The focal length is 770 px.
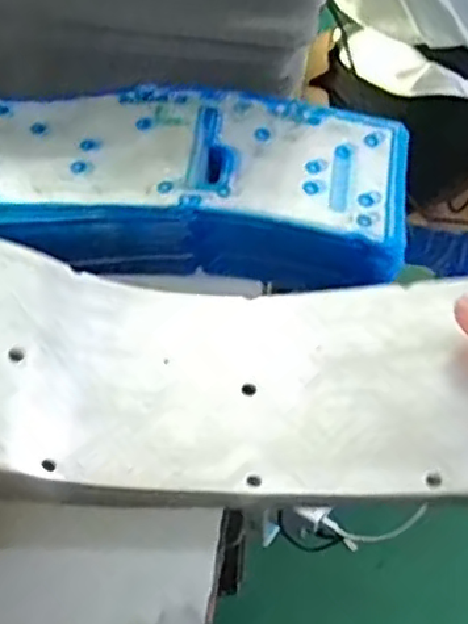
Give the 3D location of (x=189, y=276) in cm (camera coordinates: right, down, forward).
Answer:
(-3.1, -2.3, 52.8)

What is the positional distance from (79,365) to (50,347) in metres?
0.018

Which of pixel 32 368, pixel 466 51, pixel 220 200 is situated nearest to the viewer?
pixel 32 368

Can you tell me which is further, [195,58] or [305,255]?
[195,58]

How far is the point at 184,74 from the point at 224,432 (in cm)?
33.7

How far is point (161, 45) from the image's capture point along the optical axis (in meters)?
0.597

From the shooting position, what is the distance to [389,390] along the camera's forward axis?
1.330ft

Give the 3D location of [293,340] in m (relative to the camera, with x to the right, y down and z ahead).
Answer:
(0.032, 0.017, 0.425)

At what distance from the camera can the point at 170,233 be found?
1.677 feet

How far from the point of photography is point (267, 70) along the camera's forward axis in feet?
1.957

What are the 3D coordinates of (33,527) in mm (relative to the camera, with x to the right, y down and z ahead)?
(-108, 117, 397)

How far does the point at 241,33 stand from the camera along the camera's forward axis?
57.6cm

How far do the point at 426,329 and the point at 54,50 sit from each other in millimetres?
376

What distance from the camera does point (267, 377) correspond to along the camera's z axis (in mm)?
413

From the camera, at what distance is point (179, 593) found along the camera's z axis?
387 millimetres

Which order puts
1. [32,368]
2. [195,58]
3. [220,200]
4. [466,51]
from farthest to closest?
[466,51] > [195,58] > [220,200] > [32,368]

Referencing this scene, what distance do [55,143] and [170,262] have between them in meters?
0.116

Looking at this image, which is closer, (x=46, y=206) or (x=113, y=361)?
(x=113, y=361)

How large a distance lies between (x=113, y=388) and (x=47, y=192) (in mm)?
176

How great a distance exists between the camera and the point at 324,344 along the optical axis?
0.422 meters

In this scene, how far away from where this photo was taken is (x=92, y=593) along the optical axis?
0.385 metres

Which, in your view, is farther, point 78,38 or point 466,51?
point 466,51

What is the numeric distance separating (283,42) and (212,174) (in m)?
0.126
